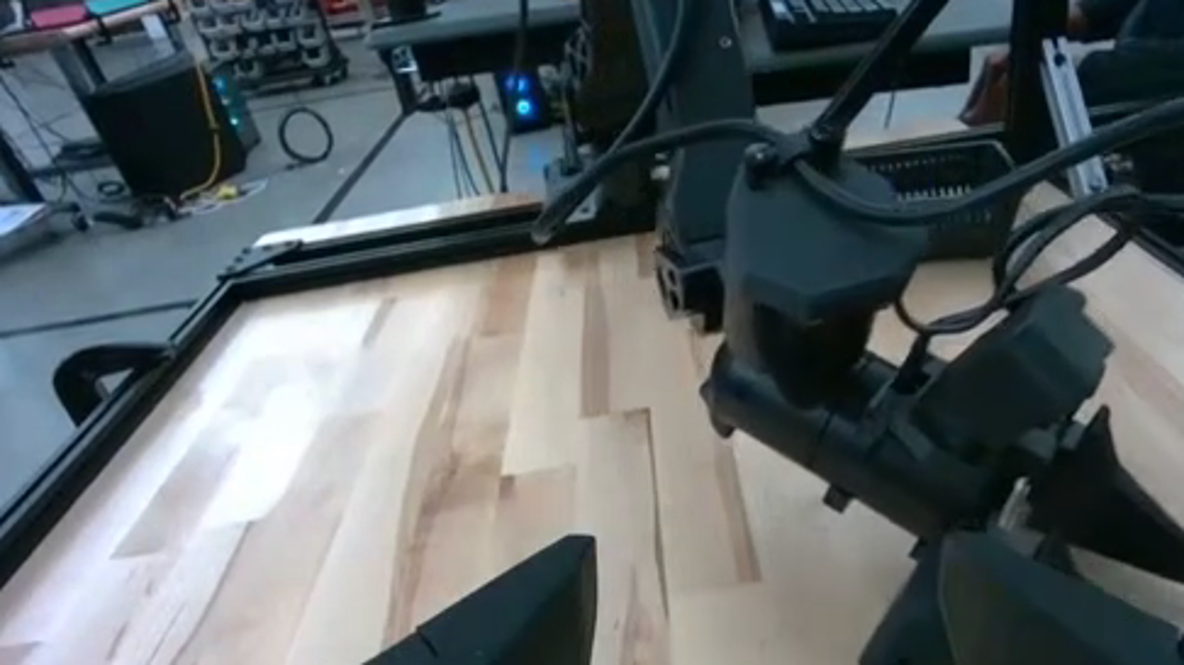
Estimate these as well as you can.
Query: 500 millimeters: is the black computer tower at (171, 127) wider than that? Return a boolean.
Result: true
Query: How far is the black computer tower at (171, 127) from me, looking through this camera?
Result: 3599 millimeters
